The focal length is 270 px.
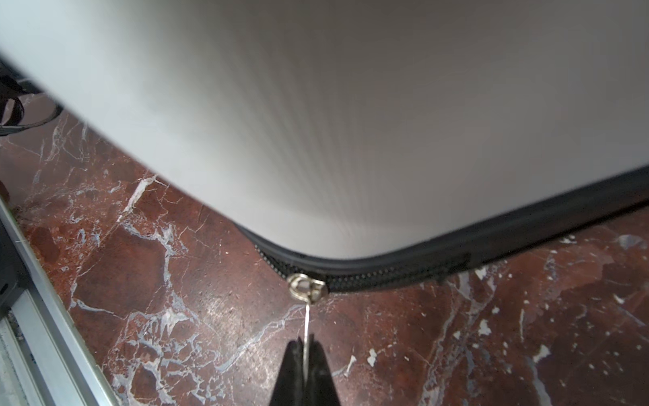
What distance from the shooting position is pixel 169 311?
0.691 feet

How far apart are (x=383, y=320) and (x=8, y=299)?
345 millimetres

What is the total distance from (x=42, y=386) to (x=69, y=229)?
5.07 inches

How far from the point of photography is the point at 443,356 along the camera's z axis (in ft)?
0.564

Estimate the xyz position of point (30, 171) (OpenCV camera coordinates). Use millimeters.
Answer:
(-347, -34, 289)

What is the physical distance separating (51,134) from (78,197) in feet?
0.362

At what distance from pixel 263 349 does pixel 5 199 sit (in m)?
0.358

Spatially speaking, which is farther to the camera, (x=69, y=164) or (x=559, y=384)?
(x=69, y=164)

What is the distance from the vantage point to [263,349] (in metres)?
0.190

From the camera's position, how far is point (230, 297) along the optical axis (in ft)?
0.672

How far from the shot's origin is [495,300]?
0.576 feet

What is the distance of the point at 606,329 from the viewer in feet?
0.537

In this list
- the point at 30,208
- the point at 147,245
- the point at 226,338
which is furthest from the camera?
the point at 30,208

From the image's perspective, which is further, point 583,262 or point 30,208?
point 30,208

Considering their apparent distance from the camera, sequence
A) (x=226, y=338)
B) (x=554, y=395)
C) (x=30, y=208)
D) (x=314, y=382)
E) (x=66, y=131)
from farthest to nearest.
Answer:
1. (x=66, y=131)
2. (x=30, y=208)
3. (x=226, y=338)
4. (x=554, y=395)
5. (x=314, y=382)

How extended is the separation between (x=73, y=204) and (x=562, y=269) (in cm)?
41.3

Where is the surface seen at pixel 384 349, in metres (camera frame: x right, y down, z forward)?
(0.036, 0.086, 0.178)

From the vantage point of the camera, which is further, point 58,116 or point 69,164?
point 58,116

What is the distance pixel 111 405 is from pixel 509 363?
10.93 inches

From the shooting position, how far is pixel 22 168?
0.293 metres

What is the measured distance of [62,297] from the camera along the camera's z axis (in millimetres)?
234

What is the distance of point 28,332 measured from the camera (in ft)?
0.757

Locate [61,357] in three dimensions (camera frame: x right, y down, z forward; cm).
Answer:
(-22.7, 12.5, 21.8)
